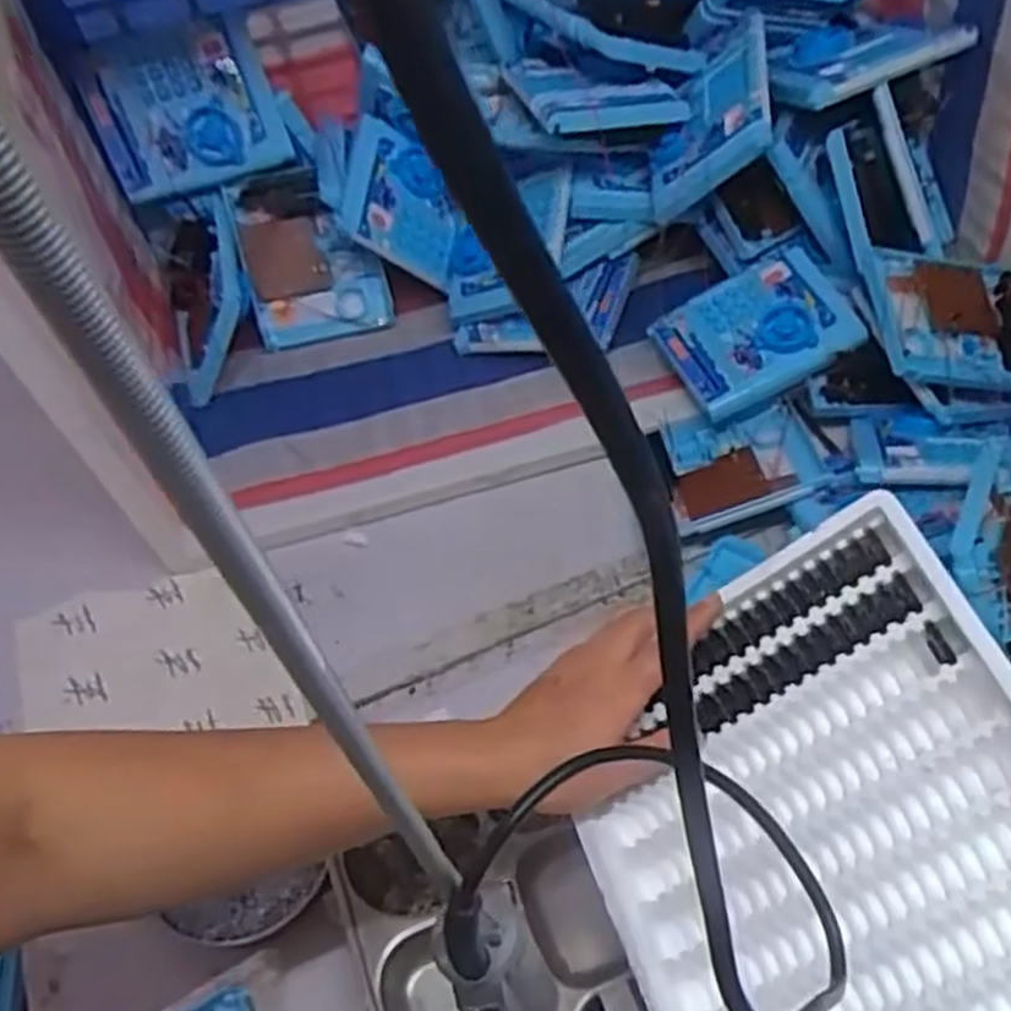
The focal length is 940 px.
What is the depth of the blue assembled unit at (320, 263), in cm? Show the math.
Edge pixels: (293, 168), (335, 340)
Real size ≈ 17.8 cm
Size in the image = √((335 − 293)² + (340 − 168)²) = 177 px
Distance = focal length × real size ÷ size in the image = 940 × 17.8 ÷ 177 = 94.5 cm
